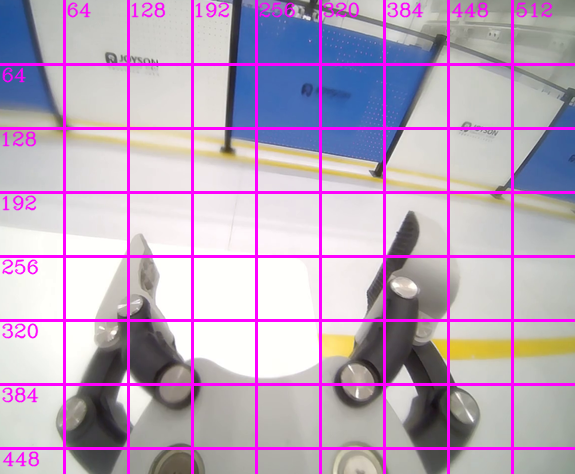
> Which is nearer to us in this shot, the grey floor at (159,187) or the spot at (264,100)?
grey floor at (159,187)
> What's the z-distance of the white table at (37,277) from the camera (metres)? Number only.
0.36
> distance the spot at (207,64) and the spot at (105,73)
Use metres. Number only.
0.80
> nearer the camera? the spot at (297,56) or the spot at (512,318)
spot at (512,318)
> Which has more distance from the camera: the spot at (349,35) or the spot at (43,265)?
spot at (349,35)
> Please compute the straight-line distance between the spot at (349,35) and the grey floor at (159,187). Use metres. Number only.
1.70
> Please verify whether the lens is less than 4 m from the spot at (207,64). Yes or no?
Yes.
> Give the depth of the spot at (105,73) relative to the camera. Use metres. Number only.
1.61
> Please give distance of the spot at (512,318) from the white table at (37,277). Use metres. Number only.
2.01
